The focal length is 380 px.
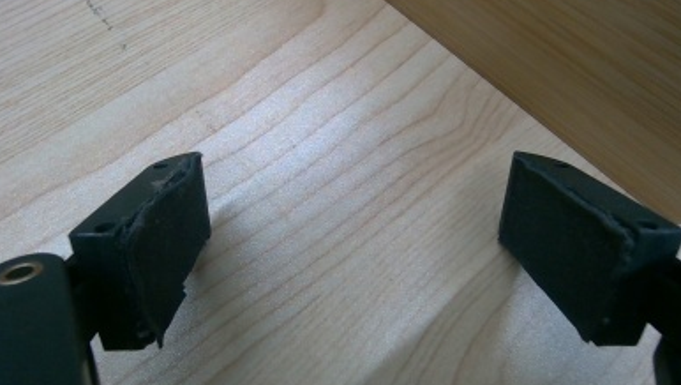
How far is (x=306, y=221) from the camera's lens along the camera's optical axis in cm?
10.2

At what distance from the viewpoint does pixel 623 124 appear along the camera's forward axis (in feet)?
0.318

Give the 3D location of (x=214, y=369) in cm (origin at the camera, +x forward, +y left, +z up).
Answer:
(8.7, 2.9, -4.0)

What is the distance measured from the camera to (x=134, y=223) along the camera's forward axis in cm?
6.2

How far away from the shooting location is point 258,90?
0.386ft

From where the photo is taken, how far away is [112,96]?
0.378 feet

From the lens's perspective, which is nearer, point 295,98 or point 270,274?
point 270,274

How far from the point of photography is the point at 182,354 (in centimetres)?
8.8

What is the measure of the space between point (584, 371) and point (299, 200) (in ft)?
0.260

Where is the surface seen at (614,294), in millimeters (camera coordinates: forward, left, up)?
(63, -44, -16)

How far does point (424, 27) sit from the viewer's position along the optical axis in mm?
129

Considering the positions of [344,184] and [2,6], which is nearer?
[344,184]

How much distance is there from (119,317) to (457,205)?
83 millimetres

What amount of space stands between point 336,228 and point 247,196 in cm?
2.6

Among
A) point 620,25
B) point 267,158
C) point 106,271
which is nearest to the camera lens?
point 106,271

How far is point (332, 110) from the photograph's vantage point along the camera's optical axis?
0.381ft

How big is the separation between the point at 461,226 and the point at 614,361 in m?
0.045

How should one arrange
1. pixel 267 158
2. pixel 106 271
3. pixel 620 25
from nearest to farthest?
pixel 106 271, pixel 620 25, pixel 267 158

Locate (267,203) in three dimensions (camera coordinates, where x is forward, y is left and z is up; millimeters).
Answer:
(103, 20, -3)

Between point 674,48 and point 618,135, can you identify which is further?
point 618,135

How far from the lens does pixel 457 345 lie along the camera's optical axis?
0.298ft

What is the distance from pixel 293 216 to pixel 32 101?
0.293 feet
